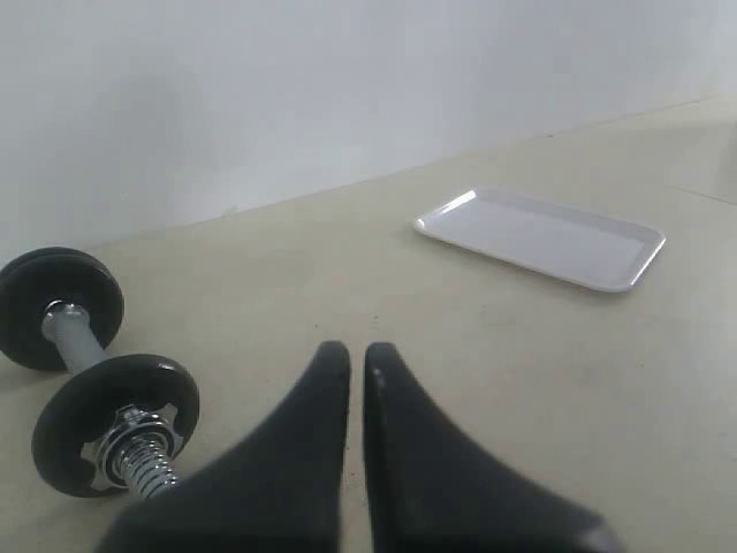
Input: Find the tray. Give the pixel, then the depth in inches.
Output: (542, 236), 24 in
